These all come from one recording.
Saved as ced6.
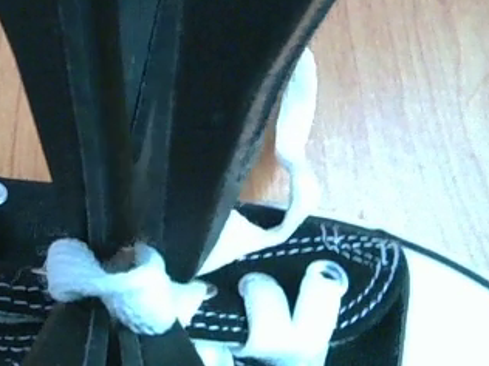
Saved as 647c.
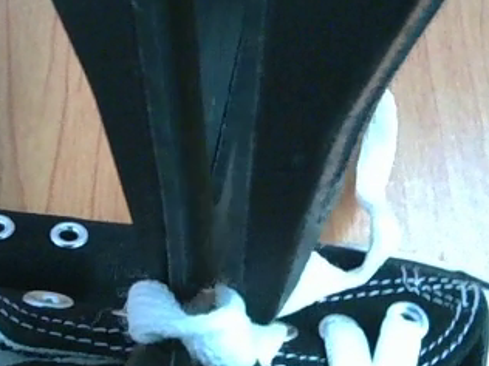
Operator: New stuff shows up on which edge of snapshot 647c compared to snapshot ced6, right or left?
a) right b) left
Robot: b
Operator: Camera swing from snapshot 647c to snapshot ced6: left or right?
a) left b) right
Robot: b
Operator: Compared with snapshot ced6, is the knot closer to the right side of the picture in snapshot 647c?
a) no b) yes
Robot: b
